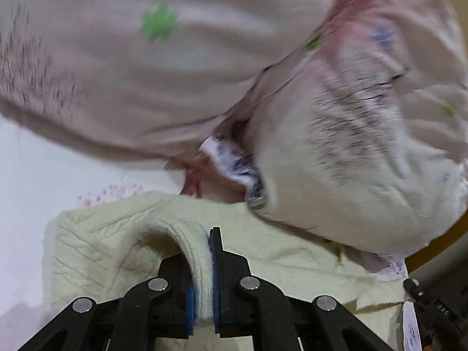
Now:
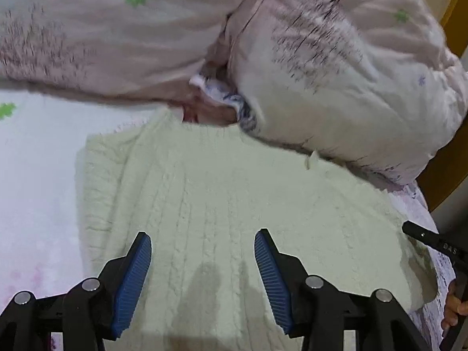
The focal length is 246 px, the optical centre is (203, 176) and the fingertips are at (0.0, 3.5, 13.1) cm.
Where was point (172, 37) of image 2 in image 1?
[193, 89]
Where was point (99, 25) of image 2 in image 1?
[97, 57]
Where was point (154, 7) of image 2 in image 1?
[178, 47]
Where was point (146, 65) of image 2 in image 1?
[150, 120]
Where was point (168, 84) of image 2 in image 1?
[174, 144]
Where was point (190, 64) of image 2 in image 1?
[206, 122]
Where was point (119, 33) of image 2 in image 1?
[122, 74]
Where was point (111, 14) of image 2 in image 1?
[117, 45]
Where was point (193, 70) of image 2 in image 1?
[207, 129]
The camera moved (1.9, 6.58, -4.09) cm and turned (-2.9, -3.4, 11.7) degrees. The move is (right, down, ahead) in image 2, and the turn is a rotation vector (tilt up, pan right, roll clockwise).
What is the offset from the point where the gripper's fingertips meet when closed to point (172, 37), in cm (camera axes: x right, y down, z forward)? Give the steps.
Match in image 1: (193, 89)
Lens distortion: too large to triangulate
Depth by eye ~ 21.2 cm
Right of the camera ~ -3.1 cm
Down from the camera ~ -13.6 cm
Offset = (right, down, depth) - fingertips = (-3.1, -13.6, 21.2) - (0.0, 3.5, 13.1) = (-3.1, -17.1, 8.1) cm
Between the fingers? no
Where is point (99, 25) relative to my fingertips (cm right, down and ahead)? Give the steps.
Match in image 1: (97, 57)
Lens distortion: too large to triangulate
Depth by eye ~ 17.2 cm
Right of the camera ~ -9.2 cm
Down from the camera ~ -13.3 cm
Offset = (right, down, depth) - fingertips = (-9.2, -13.3, 17.2) - (0.0, 3.5, 13.1) = (-9.2, -16.8, 4.1) cm
Between the fingers? no
